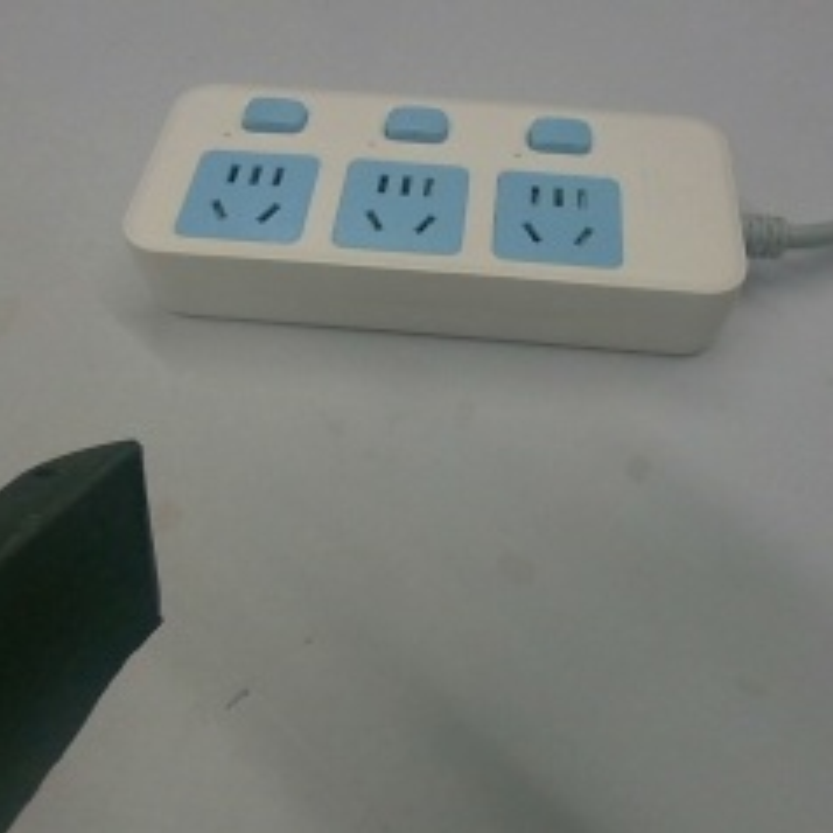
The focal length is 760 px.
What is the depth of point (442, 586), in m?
0.18
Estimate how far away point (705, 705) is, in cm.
16.7
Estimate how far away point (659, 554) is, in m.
0.18
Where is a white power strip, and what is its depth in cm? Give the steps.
Pixel: (442, 218)
Endpoints: (139, 195), (740, 240)
Size in pixels = sqrt((740 - 139)^2 + (240 - 195)^2) = 603 px
Real size ≈ 16.1 cm
Depth = focal length * real size / size in pixels = 760 * 16.1 / 603 = 20.3 cm
